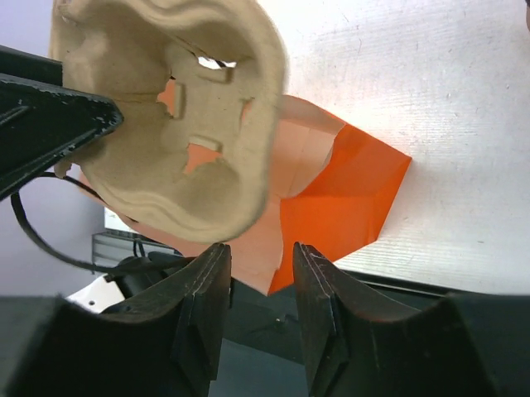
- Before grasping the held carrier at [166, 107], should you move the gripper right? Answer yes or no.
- no
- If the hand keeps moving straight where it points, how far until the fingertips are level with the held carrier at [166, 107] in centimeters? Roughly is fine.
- 7 cm
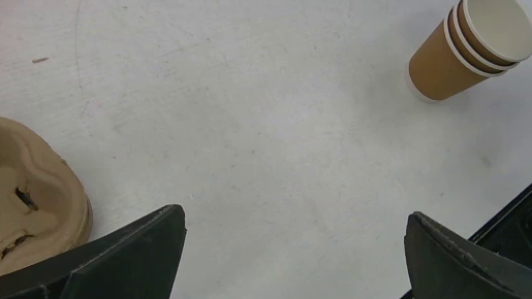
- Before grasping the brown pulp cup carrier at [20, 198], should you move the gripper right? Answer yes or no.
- no
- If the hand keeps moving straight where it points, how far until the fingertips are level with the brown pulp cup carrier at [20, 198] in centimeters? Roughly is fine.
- 7 cm
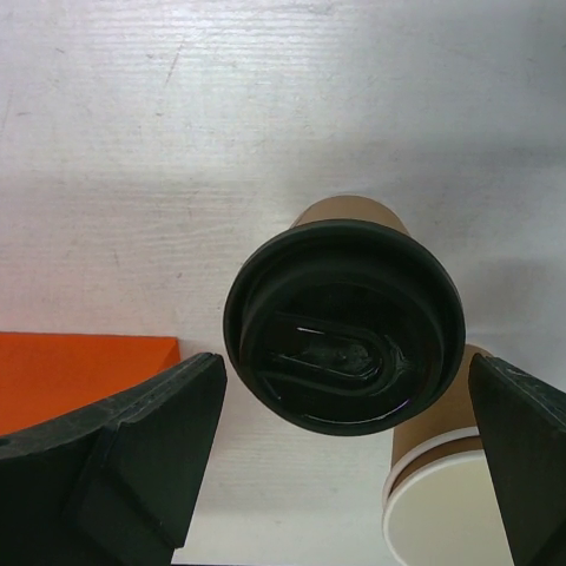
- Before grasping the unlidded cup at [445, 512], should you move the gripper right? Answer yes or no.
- yes
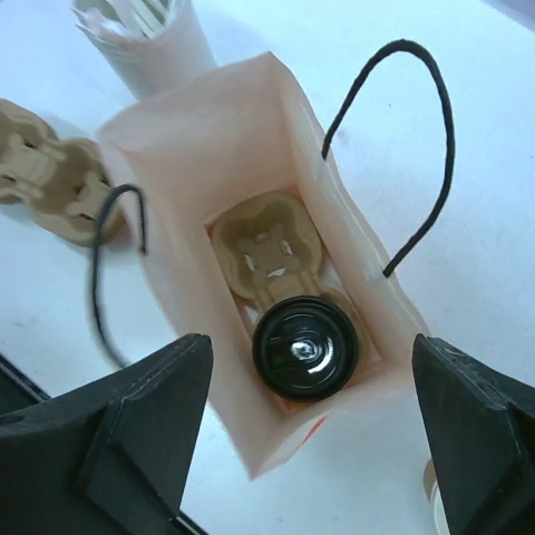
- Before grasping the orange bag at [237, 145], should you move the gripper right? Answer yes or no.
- no
